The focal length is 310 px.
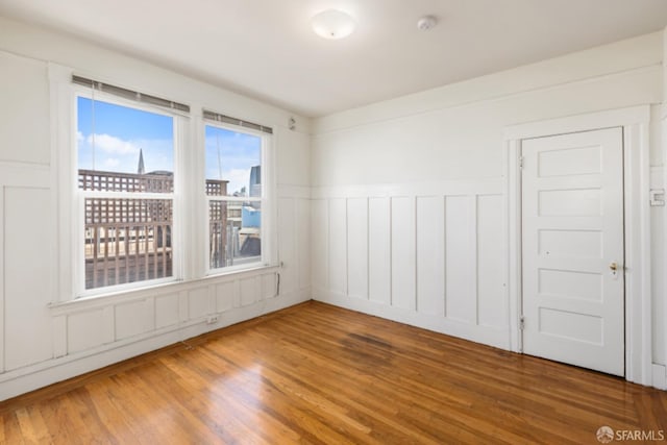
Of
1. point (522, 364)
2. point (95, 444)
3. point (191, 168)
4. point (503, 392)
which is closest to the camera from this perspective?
point (95, 444)

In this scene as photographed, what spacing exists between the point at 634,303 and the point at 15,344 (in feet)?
16.3

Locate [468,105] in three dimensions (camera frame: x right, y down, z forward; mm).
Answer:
(1491, -1289, 3473)

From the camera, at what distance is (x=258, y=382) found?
2619 mm

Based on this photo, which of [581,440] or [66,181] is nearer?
[581,440]

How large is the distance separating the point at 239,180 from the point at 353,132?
1.73 meters

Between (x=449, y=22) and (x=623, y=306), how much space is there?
9.07 feet

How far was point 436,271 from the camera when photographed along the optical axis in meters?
3.73

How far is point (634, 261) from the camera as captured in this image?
2623 millimetres

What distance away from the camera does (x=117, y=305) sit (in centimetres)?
293

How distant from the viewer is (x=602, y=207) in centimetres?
275

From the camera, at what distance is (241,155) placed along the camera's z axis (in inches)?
162

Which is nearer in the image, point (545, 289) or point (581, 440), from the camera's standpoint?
point (581, 440)

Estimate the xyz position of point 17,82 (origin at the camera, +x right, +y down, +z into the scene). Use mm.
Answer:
(-2451, -1082, 2436)

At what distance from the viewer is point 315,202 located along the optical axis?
4.97 metres

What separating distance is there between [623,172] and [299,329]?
353cm

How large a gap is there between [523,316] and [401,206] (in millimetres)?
1765

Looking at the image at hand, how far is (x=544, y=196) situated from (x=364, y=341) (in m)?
2.35

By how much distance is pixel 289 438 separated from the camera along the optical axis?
78.3 inches

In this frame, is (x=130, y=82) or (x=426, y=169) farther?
(x=426, y=169)

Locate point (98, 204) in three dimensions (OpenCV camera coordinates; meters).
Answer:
(-2.17, -0.16, 2.90)

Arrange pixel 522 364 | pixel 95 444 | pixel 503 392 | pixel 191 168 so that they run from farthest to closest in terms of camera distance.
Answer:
pixel 191 168 > pixel 522 364 > pixel 503 392 > pixel 95 444

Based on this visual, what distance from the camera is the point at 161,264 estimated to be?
335cm
